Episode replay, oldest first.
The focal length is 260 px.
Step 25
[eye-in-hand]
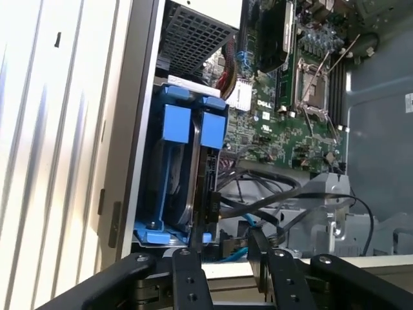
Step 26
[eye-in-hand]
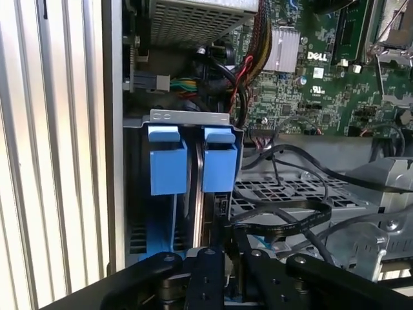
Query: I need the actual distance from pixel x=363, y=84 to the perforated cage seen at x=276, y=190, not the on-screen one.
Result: About 17.5 centimetres
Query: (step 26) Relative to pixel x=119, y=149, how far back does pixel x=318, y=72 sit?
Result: About 17.3 centimetres
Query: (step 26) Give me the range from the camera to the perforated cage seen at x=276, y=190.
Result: About 28.6 centimetres
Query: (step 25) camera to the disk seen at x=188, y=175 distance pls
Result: About 20.1 centimetres
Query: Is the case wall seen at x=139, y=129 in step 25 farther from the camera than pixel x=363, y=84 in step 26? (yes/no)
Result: No
